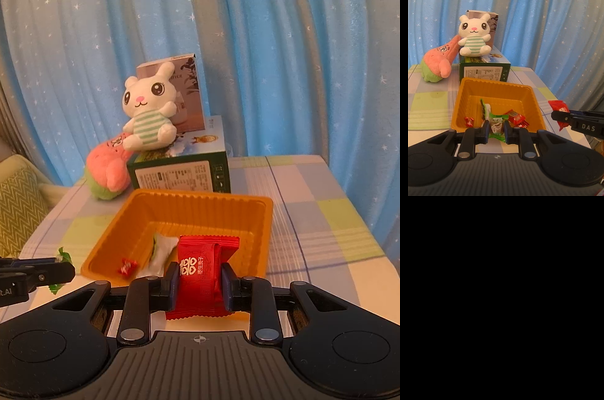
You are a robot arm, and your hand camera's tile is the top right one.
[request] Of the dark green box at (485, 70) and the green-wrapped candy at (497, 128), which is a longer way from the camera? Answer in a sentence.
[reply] Between the dark green box at (485, 70) and the green-wrapped candy at (497, 128), the more distant from the lens is the dark green box.
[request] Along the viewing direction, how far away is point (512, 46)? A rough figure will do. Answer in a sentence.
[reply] As far as I can tell, point (512, 46) is 74 centimetres from the camera.
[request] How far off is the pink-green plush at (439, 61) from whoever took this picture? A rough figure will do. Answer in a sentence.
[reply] Looking through the camera, the pink-green plush at (439, 61) is about 38 centimetres away.
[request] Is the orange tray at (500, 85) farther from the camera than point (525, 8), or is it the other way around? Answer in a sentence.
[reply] Given the orange tray at (500, 85) and point (525, 8), the farther one from the lens is point (525, 8).
